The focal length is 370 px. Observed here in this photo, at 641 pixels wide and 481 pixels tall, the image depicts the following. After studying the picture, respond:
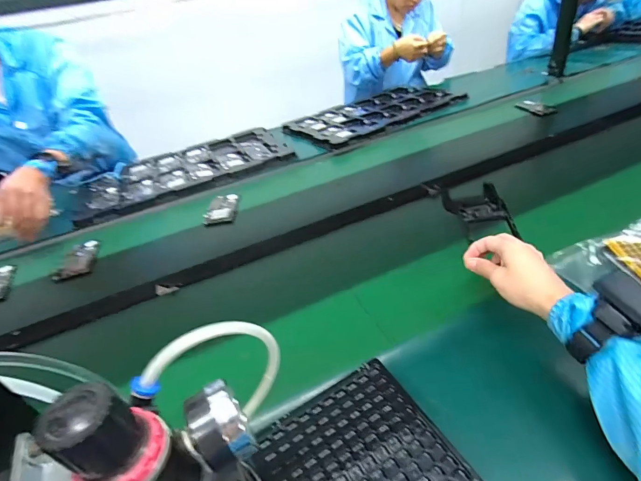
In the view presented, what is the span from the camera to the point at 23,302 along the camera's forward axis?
73.2 cm

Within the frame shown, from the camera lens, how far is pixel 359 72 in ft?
4.70

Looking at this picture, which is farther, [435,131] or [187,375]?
[435,131]

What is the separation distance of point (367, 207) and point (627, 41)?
4.935 feet

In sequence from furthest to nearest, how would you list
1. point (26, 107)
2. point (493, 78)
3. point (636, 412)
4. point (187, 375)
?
point (493, 78) > point (26, 107) > point (187, 375) > point (636, 412)

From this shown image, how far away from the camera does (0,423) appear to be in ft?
0.54

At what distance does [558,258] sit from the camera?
535 millimetres

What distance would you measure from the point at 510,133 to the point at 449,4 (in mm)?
1593

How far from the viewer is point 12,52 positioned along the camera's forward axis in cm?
104.8

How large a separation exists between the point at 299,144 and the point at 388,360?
79.8 centimetres

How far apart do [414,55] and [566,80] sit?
20.97 inches

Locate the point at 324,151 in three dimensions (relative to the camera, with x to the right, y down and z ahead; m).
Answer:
(0.015, -0.254, 1.051)

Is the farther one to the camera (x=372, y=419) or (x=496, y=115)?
(x=496, y=115)

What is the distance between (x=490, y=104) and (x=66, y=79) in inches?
49.68

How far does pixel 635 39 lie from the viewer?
1.39 meters

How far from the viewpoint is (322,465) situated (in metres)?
0.34

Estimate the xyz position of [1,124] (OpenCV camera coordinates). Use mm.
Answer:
(-913, -333, 1109)

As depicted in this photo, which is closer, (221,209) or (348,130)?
(221,209)

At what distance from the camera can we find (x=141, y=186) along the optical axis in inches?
39.38

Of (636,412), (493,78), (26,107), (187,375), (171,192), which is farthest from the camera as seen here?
(493,78)

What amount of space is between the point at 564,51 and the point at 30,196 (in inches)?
60.31

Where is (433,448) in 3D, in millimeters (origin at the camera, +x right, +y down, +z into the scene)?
(105, 192, 337)

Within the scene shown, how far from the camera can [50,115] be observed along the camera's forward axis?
1.09 meters
